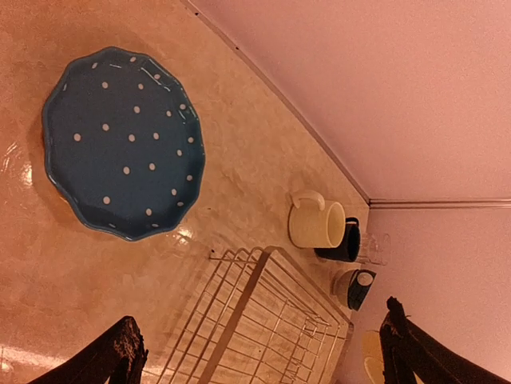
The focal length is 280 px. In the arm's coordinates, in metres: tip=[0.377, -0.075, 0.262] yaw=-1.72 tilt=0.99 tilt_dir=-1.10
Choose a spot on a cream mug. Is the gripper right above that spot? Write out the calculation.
Cream mug: pixel (318, 222)
Where the gripper would land: (74, 251)
Gap right in the picture: about 0.399 m
Gap up in the picture: about 0.012 m
Picture right, in the arm's axes = (cos(yaw), sin(yaw)) = (cos(-1.72), sin(-1.72)) = (-0.149, -0.989)
Picture up, in the arm's axes = (-sin(yaw), cos(yaw)) = (0.989, -0.149)
Move = gap right * picture right + gap up * picture up = 0.399 * (-0.149, -0.989) + 0.012 * (0.989, -0.149) = (-0.048, -0.396) m
New position = tip + move = (0.377, -0.075) + (-0.048, -0.396) = (0.329, -0.471) m
Distance to move = sqrt((-0.048)^2 + (-0.396)^2) = 0.399 m
Lined up (within 0.02 m)? 0.399 >= 0.02, so no
